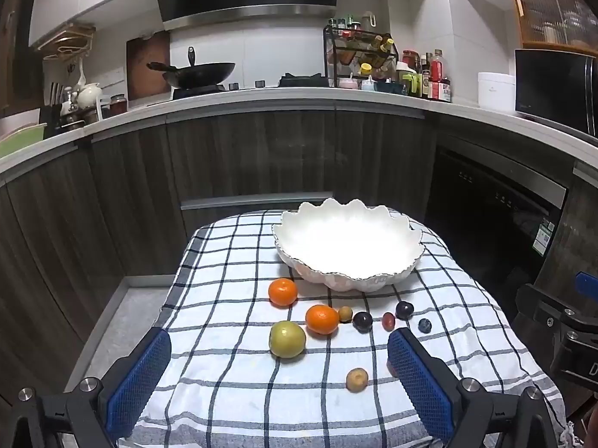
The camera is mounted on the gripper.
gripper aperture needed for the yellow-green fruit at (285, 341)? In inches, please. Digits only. 1.7
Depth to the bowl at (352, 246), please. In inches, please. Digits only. 21.0
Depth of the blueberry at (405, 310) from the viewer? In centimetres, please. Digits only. 35.4
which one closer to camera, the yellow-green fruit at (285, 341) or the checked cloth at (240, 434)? checked cloth
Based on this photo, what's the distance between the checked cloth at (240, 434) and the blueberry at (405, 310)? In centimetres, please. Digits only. 28.1
